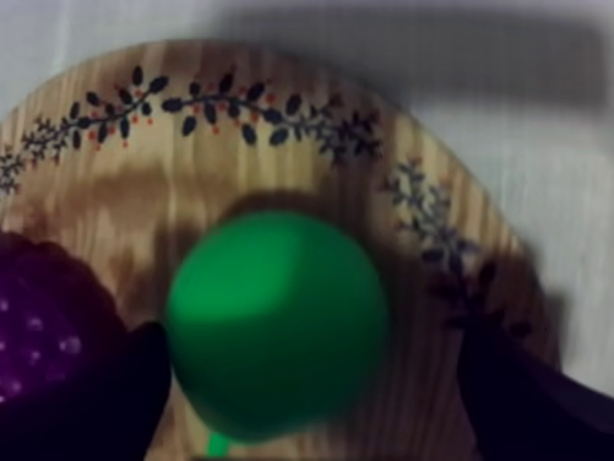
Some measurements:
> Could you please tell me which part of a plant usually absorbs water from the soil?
The roots.
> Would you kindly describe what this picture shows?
A smooth, rounded green object and a bumpy purple object are on a round wood-grain surface decorated with dark leaves and red dots, with pale cloth beneath and dark gripper fingers at the lower edges.
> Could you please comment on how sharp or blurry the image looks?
Somewhat blurry and soft.
> camera to the spot at pixel (602, 139) distance pls
It's about 0.144 m away.
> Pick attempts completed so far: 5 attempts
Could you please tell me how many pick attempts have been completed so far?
So far, 5 pick attempts have been completed.
> is the point at (11, 307) more distant from the lens than the point at (275, 321)
Return a boolean.
true
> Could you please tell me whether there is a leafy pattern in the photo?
Yes, there is a leafy pattern in the photo.
